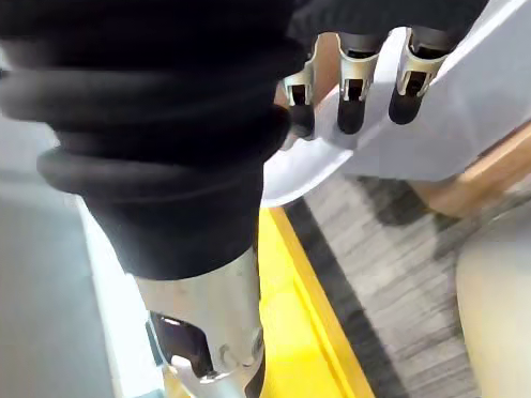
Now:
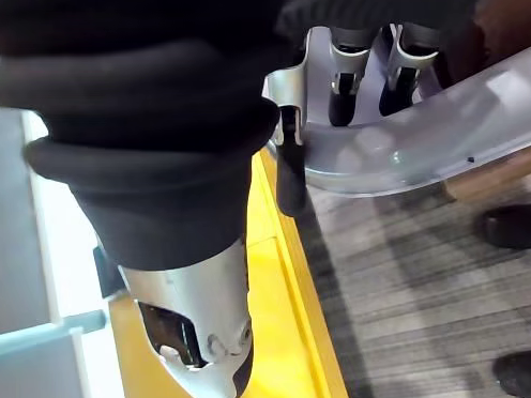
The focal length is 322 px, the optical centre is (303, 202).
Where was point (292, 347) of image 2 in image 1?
[326, 386]
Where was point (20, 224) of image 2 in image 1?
[86, 315]
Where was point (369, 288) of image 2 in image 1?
[401, 321]
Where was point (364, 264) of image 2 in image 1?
[390, 298]
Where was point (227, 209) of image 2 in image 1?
on the gripper
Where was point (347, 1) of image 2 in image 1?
on the gripper
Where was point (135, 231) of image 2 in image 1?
on the gripper
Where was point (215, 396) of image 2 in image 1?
on the gripper
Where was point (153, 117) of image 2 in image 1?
on the gripper
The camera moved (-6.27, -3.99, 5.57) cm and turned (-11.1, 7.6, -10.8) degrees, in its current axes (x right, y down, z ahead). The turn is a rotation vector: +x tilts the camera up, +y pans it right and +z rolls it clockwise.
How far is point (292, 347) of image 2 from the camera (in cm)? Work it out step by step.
Same point in image 1: (326, 386)
Lens distortion: small
With the camera's turn undone = (326, 386) rotated by (11.1, -7.6, 10.8) degrees = (257, 309)
Disparity in y = 309 - 347 = -38 px
Pixels from centre = 309 - 202 = 107 px
Depth = (focal length · move down - pixels from centre · move ahead) / disparity = (322 · (-3.99) - 107 · 5.57) / (-38) = (-1284.78 - 595.99) / (-38) = -1880.77 / (-38) = 49.5 cm
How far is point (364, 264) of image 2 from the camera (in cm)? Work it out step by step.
Same point in image 1: (390, 298)
Lens distortion: small
With the camera's turn undone = (390, 298) rotated by (11.1, -7.6, 10.8) degrees = (331, 242)
Disparity in x = 331 - 364 = -33 px
Pixels from centre = 331 - 303 = 28 px
Depth = (focal length · move right - pixels from centre · move ahead) / disparity = (322 · (-6.27) - 28 · 5.57) / (-33) = (-2018.94 - 155.96) / (-33) = -2174.9 / (-33) = 65.9 cm
